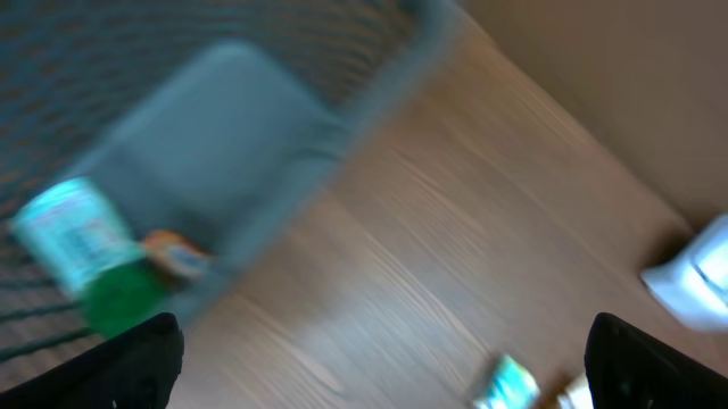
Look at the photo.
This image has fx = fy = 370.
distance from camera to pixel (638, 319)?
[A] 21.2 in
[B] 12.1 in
[A] 21.2 in
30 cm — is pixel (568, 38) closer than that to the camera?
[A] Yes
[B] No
[B] No
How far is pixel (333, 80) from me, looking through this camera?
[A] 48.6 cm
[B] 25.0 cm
[A] 48.6 cm
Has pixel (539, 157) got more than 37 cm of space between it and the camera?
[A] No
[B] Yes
[B] Yes
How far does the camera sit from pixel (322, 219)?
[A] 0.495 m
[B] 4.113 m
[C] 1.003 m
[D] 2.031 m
[A] 0.495 m
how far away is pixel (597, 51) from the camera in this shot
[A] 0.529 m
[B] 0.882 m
[A] 0.529 m
